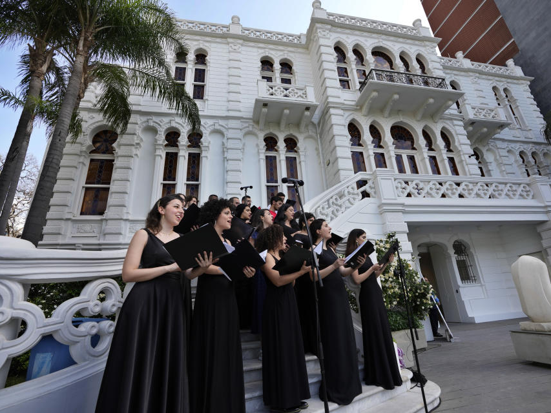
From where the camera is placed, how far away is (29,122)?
25.0ft

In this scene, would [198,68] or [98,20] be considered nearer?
[98,20]

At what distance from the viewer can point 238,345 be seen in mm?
2450

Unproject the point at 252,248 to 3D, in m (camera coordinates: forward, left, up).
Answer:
(2.34, 0.19, -0.35)

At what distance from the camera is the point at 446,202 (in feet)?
27.9

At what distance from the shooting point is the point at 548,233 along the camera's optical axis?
9.37m

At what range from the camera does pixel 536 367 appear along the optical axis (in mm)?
4078

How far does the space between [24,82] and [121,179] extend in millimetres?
3951

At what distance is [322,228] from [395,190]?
210 inches

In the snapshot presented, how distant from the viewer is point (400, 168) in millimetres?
11984

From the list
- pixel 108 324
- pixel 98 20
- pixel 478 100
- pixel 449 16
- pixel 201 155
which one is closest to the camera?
pixel 108 324

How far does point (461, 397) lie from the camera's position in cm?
326

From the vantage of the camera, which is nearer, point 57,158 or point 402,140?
point 57,158

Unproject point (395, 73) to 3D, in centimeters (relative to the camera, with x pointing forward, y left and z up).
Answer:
(1225, -549, 607)

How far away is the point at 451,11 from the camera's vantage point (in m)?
24.7

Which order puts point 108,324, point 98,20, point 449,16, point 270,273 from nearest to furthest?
point 108,324, point 270,273, point 98,20, point 449,16

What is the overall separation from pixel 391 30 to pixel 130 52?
43.5ft

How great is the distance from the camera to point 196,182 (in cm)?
1118

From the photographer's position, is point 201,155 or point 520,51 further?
point 520,51

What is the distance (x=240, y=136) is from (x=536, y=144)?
16.6m

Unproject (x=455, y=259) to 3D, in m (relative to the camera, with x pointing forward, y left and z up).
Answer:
(11.19, -7.64, -2.25)

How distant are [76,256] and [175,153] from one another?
10.2m

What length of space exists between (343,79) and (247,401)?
13.9 m
